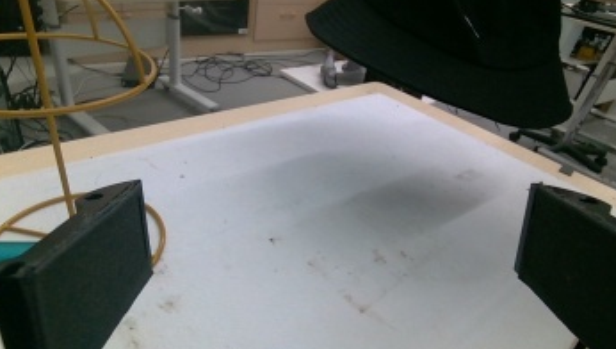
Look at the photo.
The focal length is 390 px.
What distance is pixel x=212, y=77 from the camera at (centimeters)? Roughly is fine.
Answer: 255 centimeters
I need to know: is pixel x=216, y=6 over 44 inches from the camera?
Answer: yes
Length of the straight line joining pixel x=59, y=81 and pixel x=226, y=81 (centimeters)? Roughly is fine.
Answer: 104 centimeters
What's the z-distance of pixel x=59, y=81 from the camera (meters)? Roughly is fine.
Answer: 1.69 meters
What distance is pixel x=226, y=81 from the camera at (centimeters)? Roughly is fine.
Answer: 253 centimeters
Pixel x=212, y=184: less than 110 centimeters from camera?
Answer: yes
